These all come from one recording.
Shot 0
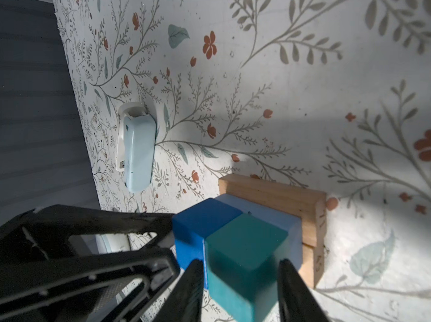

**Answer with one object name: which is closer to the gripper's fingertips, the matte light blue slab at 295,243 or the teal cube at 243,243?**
the teal cube

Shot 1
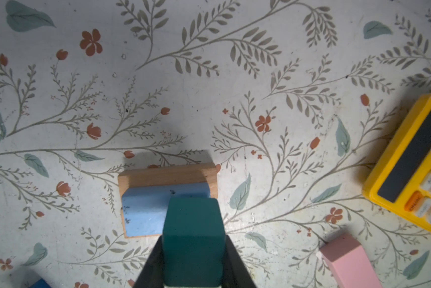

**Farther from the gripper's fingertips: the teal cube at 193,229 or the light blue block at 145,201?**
the light blue block

